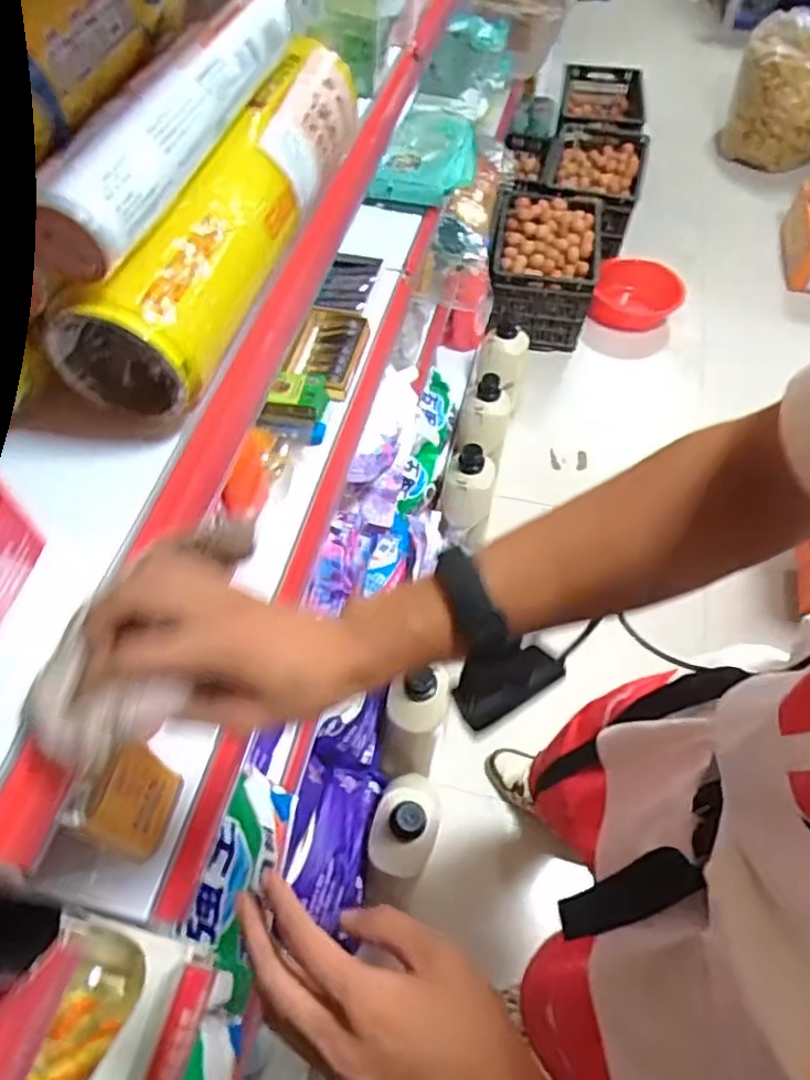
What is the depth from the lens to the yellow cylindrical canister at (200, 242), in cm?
49.5
